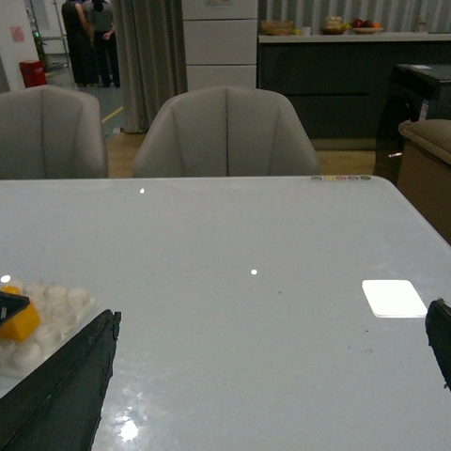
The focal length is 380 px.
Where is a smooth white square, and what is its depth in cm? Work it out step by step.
Position in the image: (391, 298)
Opposite edges: (367, 298), (420, 298)
Span in the image = 420 - 367 = 53 px
Real span ≈ 7.2 cm
Distance from the camera = focal length × real span / span in the image = 380 × 7.2 / 53 = 51.6 cm
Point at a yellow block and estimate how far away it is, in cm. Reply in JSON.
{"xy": [23, 323], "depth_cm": 40.9}
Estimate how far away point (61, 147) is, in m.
1.041
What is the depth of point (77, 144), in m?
1.004
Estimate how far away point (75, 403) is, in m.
0.078
